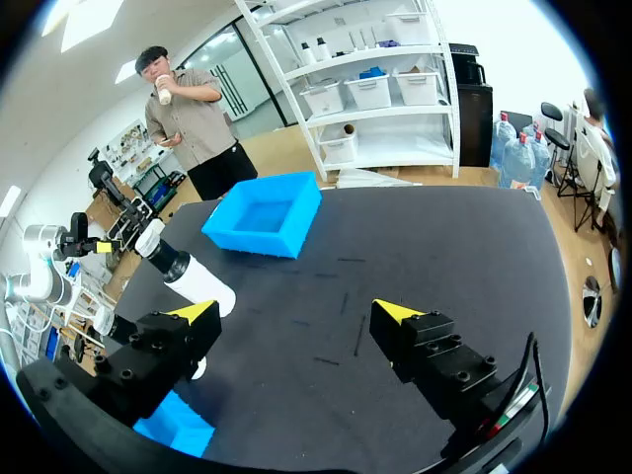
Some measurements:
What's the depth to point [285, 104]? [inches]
Depth: 127.3 inches.
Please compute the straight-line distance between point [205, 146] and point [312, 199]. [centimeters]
Looks like 85.4 centimeters.
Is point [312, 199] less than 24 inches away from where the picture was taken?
yes
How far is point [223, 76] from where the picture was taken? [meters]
2.916 meters, roughly.
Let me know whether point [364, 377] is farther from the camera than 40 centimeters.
no
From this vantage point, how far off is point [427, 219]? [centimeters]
Around 31.7 centimeters.
